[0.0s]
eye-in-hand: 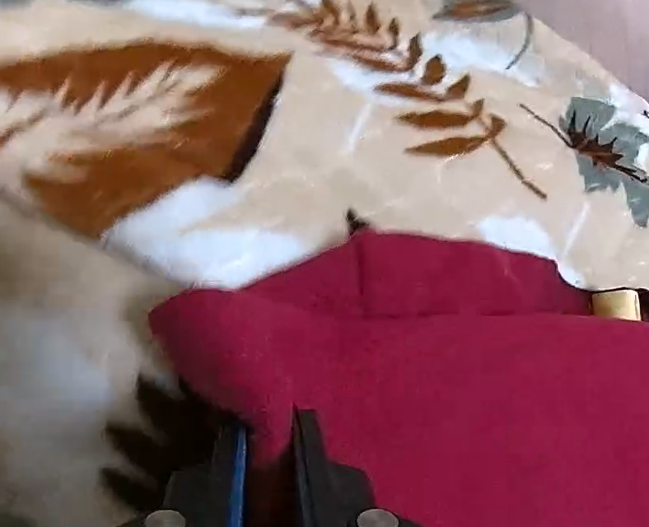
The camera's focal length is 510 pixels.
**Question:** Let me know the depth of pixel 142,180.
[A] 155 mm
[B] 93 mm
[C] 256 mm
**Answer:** A

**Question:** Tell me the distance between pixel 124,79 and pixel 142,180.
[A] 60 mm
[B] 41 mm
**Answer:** A

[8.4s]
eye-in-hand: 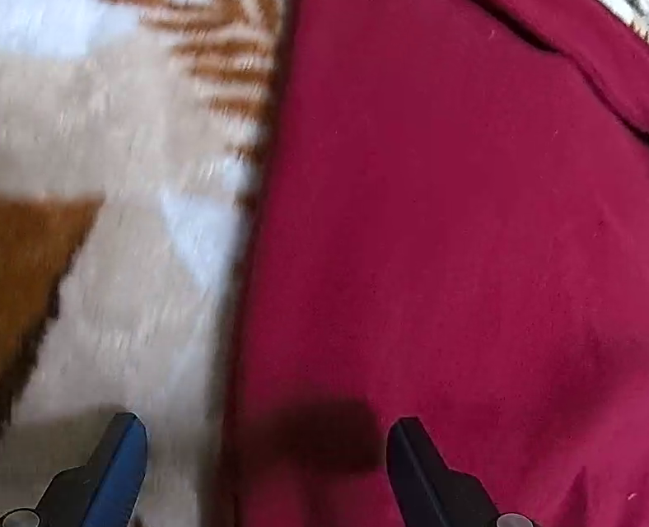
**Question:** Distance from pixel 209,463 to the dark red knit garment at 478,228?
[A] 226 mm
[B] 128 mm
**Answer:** B

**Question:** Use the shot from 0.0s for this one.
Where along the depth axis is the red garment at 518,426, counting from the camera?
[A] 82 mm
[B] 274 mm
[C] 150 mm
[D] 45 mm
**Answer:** C

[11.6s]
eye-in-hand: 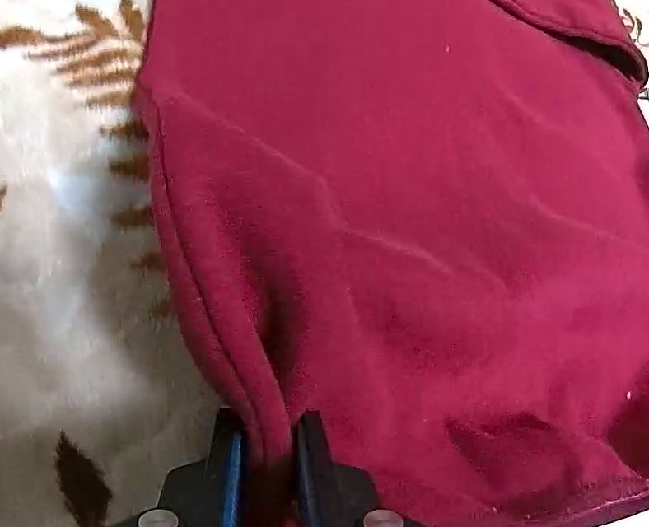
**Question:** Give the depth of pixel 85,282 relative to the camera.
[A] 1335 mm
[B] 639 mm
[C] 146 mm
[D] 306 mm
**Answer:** C

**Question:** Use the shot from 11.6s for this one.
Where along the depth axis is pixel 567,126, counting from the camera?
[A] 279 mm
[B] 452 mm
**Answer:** A

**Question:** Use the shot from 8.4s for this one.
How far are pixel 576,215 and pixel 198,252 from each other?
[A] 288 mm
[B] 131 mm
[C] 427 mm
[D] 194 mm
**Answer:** D

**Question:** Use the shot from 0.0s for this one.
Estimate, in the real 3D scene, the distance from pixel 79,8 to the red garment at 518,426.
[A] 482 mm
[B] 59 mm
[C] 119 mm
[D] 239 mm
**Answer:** D

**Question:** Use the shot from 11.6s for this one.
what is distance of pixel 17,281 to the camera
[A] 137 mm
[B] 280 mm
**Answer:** A

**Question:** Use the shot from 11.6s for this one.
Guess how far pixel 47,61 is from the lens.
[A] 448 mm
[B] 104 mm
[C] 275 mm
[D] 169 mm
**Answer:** D

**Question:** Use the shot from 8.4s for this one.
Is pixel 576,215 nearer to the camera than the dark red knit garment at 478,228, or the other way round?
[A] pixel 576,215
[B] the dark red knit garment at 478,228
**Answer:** B

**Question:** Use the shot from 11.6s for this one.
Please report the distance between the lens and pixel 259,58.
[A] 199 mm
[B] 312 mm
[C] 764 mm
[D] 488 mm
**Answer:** A

